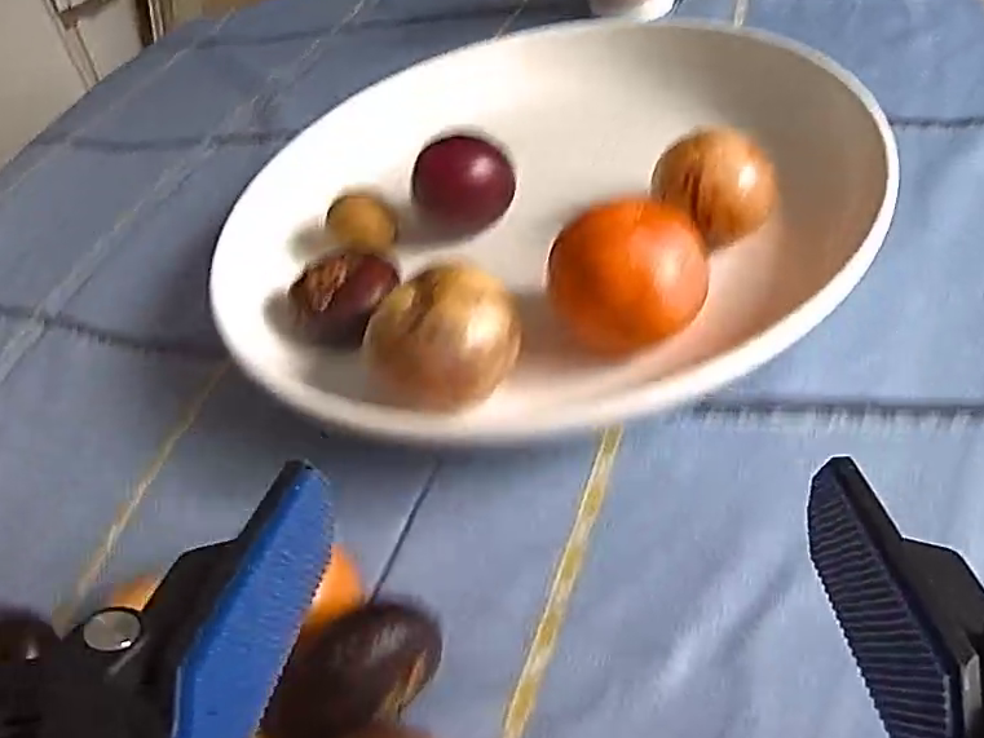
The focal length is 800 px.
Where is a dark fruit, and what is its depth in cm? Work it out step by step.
Location: (464, 185)
Edge pixels: (411, 182), (515, 182)
Size in the image = 515 - 411 = 104 px
True size ≈ 4.0 cm
Depth = focal length × true size / size in the image = 800 × 4.0 / 104 = 30.8 cm
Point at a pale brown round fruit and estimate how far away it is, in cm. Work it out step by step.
Location: (715, 180)
Edge pixels: (676, 143), (763, 222)
Size in the image = √((763 - 676)² + (222 - 143)²) = 118 px
True size ≈ 4.0 cm
Depth = focal length × true size / size in the image = 800 × 4.0 / 118 = 27.1 cm
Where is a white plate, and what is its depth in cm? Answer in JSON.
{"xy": [586, 104], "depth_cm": 37.8}
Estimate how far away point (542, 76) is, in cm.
38.7
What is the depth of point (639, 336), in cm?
22.6
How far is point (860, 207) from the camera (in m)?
0.25
